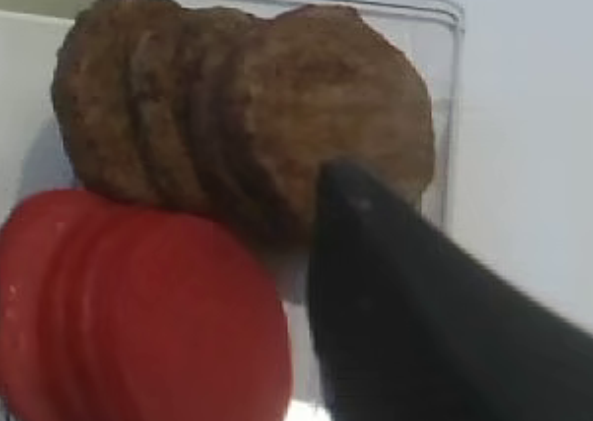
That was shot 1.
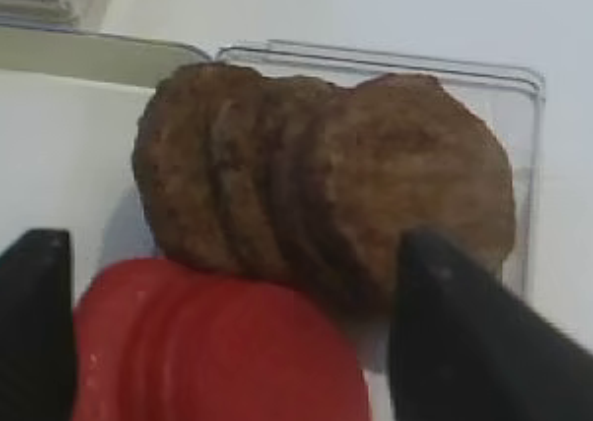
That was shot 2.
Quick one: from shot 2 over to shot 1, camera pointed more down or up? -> Down
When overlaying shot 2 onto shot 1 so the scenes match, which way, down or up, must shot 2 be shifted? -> Up
